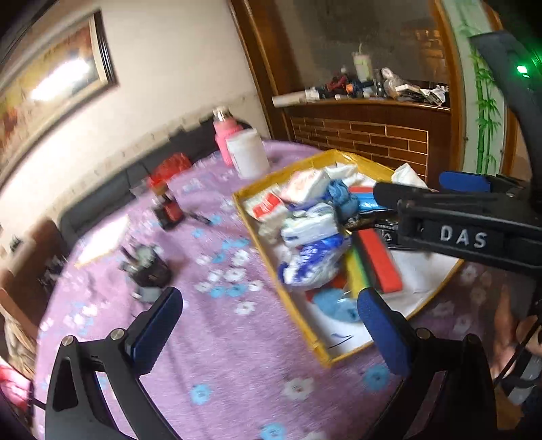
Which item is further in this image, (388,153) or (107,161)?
(107,161)

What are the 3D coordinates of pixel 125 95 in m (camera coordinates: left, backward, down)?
(1.180, -1.128, -1.081)

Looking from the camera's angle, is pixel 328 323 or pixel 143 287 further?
pixel 143 287

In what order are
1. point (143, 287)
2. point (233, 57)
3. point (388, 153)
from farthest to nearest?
point (233, 57) > point (388, 153) > point (143, 287)

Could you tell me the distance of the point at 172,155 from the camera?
4.430 ft

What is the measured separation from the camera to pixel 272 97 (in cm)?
147.7

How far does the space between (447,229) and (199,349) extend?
23.2 cm

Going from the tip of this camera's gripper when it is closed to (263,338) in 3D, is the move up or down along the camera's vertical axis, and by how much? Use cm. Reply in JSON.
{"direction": "down", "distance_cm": 7.3}

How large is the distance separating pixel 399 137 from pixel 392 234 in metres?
0.786

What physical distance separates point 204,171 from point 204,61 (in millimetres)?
1476

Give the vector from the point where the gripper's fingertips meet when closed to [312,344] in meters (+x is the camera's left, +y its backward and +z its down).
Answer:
(-0.031, -0.005, 0.052)

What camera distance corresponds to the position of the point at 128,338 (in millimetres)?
61

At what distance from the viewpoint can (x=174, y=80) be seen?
4.233 feet

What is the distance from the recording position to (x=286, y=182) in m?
0.382

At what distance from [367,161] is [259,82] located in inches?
61.33

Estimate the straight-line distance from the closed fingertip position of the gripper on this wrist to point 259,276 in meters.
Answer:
0.123

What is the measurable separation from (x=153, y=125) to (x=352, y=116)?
150.2 cm

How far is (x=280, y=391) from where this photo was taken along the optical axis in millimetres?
135

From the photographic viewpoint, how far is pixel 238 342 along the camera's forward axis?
18.5 centimetres

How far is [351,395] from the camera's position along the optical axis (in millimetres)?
116

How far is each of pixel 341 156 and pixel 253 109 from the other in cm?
172.4

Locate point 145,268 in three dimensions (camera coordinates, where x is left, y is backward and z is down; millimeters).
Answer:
(174, -249, 56)

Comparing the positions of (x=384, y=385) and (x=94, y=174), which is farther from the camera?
(x=94, y=174)

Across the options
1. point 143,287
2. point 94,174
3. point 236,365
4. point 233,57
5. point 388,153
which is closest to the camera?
point 236,365

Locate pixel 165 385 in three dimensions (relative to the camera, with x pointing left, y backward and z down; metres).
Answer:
(0.110, -0.151, 0.165)

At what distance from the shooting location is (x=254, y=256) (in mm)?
278

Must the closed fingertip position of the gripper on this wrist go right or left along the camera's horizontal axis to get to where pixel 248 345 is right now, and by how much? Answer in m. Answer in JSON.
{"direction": "left", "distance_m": 0.021}
